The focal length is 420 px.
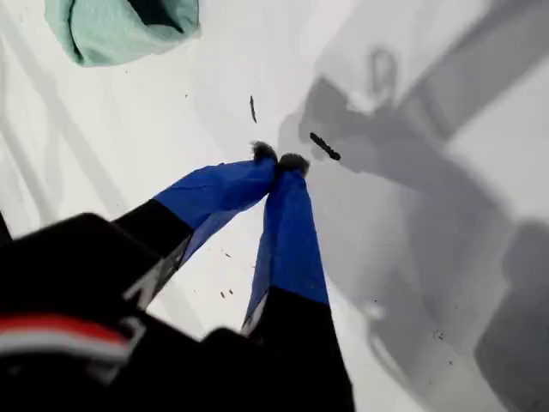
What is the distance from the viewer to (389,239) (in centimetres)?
14.6

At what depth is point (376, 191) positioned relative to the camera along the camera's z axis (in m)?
0.143

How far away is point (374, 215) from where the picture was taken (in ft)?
0.481

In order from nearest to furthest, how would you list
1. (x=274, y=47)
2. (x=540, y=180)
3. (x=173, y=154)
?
1. (x=540, y=180)
2. (x=274, y=47)
3. (x=173, y=154)

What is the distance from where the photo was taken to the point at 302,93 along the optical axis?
5.92 inches

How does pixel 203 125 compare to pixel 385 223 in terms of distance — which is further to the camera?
pixel 203 125

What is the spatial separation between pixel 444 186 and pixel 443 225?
12mm

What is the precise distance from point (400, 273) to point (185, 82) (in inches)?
5.06

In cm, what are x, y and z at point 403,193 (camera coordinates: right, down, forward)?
(4.2, -0.4, 13.6)

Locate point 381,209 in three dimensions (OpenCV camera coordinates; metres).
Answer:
(0.037, 0.001, 0.144)

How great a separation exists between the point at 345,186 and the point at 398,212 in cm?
2.1

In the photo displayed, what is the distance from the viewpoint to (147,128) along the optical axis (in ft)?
0.781

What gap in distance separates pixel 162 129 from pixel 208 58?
0.195 ft

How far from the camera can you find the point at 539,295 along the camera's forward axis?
0.116 m

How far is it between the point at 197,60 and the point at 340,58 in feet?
0.253

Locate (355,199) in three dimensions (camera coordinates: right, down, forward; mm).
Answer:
(30, -2, 150)

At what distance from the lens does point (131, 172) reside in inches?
10.65

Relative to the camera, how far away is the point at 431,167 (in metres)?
0.126

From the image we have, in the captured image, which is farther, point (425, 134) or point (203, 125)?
point (203, 125)

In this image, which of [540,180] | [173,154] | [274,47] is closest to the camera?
[540,180]

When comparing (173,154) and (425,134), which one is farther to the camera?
(173,154)

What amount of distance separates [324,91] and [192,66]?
0.075 metres

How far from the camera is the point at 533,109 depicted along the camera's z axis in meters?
0.103
